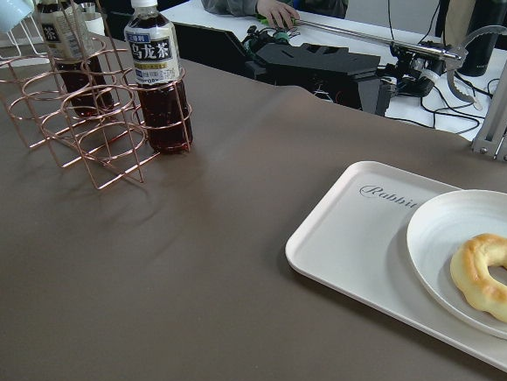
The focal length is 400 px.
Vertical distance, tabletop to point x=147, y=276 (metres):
0.000
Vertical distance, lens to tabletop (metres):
0.352
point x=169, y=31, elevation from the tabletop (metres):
0.171
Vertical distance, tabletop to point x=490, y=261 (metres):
0.024
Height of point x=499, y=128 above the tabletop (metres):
0.049
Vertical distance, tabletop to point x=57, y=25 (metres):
0.163
